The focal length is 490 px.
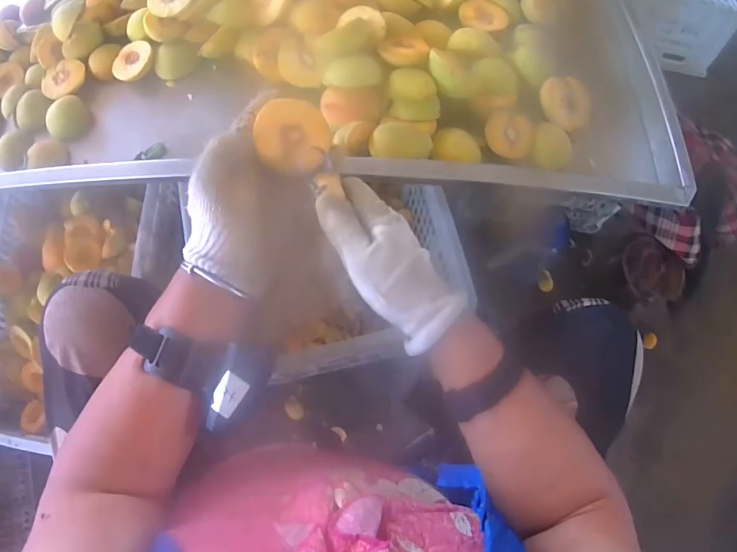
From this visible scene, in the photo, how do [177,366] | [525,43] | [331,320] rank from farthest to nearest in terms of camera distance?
[331,320], [525,43], [177,366]

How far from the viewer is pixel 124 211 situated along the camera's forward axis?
71.7cm

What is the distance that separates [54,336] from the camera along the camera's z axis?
37.5 centimetres

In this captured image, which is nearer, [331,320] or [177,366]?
[177,366]

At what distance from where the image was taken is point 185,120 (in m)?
0.534

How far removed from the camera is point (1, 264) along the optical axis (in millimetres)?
680

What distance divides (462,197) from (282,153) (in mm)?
322

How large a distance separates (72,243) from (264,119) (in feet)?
1.435

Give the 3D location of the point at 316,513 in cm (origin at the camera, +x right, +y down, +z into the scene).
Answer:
(-2.8, 14.7, 27.2)

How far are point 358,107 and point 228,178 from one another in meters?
0.207

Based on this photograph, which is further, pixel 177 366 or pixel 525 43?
pixel 525 43

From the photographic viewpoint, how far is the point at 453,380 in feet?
1.199

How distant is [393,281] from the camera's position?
337 mm

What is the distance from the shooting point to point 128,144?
0.522 metres

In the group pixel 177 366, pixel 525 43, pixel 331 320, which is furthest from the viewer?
pixel 331 320

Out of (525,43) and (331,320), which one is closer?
(525,43)

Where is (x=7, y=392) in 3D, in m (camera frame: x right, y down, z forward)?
(-0.610, 0.202, 0.643)

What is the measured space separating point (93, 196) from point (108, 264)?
5.76 inches

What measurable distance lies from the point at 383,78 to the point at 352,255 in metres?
0.246

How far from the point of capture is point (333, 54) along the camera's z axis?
47.8 cm

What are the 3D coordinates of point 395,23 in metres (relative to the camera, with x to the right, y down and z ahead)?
(0.043, -0.289, 0.505)

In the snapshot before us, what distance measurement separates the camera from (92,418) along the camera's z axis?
0.287 metres

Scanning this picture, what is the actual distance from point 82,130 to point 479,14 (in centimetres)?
53.6
